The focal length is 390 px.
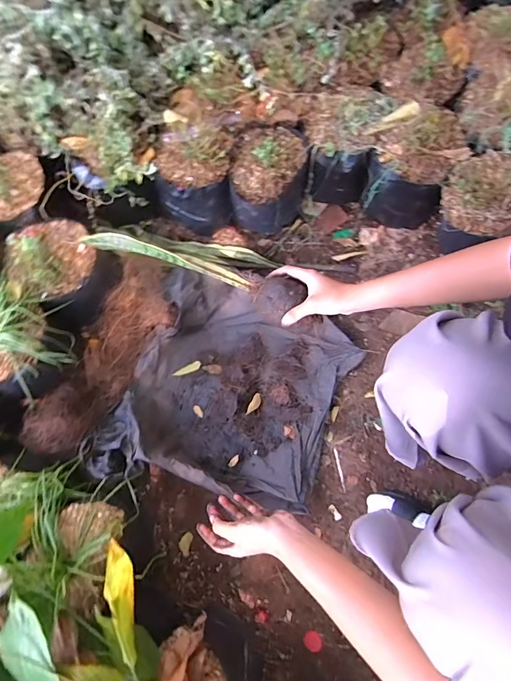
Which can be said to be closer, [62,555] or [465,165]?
[62,555]

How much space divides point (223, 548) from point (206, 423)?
27.7cm

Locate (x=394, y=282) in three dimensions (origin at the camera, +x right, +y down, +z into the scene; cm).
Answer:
(17.9, -7.5, 49.9)

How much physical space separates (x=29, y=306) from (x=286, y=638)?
0.696 m

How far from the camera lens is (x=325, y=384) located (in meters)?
0.746

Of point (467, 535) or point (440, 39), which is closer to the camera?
point (467, 535)

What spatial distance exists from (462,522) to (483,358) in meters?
0.132

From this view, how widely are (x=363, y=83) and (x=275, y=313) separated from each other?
0.480m

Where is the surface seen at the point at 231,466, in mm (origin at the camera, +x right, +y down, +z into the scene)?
(-45, 235, 725)

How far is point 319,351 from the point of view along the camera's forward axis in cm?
75.6

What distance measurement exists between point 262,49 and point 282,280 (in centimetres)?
45.8

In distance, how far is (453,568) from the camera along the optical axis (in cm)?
26.6

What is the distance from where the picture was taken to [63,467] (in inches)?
24.21

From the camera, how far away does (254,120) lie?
0.730 metres

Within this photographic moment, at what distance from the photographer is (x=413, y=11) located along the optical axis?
69.9 centimetres

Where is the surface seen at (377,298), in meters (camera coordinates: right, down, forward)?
(0.161, -0.056, 0.515)

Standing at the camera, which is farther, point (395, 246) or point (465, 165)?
point (395, 246)

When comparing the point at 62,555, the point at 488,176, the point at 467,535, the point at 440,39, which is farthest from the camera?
the point at 440,39

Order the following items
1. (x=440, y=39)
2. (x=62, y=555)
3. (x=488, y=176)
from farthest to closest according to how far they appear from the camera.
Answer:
(x=440, y=39), (x=488, y=176), (x=62, y=555)

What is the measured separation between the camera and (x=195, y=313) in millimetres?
763

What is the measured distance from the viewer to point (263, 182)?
690 millimetres

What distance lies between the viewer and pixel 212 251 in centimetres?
79.9

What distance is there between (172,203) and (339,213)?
0.344 m
